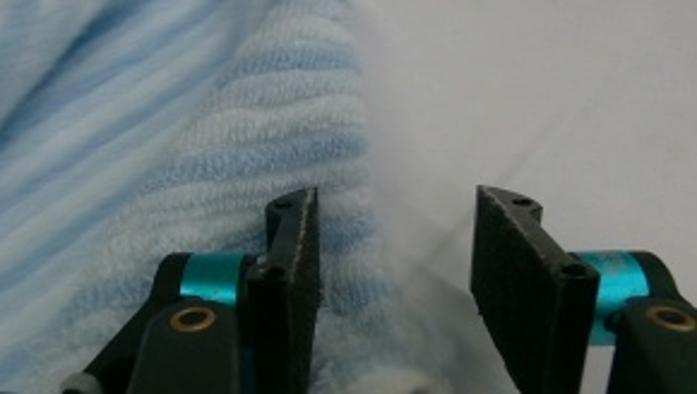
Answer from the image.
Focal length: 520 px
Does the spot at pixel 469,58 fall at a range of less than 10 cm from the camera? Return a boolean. false
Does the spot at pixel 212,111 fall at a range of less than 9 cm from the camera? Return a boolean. false
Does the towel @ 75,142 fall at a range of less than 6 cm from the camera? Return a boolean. false
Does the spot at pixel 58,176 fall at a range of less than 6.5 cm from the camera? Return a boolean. false
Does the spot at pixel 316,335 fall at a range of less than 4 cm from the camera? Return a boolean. false
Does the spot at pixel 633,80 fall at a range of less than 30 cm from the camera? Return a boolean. true
